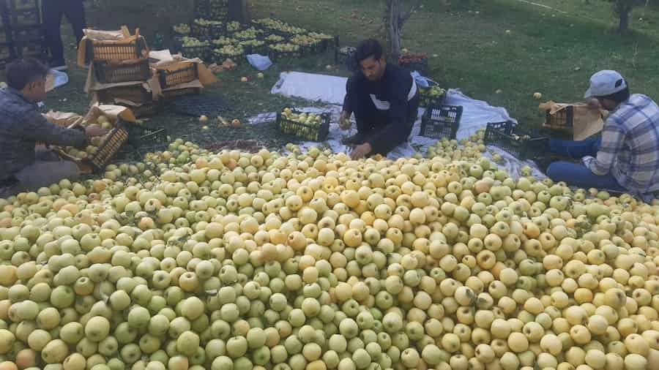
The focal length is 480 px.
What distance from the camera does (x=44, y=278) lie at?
8.61 ft

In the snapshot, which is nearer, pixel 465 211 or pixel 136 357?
pixel 136 357

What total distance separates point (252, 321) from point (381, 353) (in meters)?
0.78

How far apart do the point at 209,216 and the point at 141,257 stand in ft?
2.88

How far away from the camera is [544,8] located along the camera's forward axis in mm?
17062

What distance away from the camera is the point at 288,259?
3074 mm

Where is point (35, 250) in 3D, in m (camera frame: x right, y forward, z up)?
(-1.85, 3.01, -0.41)

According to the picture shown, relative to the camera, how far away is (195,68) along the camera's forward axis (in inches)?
330

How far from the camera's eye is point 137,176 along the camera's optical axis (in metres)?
5.08

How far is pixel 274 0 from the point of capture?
56.1ft

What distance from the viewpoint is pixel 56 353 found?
7.93 ft

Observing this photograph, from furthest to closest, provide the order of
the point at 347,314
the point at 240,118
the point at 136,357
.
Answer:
1. the point at 240,118
2. the point at 347,314
3. the point at 136,357

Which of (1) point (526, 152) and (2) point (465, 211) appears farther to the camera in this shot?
(1) point (526, 152)

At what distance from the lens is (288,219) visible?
3.57m

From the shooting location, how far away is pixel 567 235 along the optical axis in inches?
137

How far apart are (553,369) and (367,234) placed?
54.5 inches

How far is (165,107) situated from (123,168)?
2966mm

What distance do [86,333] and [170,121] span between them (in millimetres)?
5519

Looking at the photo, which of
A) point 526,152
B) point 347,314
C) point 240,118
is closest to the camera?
point 347,314

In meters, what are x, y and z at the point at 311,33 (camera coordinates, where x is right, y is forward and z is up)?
(-0.44, 11.82, 3.76)

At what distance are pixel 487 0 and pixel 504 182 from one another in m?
15.8

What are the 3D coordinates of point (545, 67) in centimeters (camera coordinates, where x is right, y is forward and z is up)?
(507, 1123, 276)

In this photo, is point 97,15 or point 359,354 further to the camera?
point 97,15
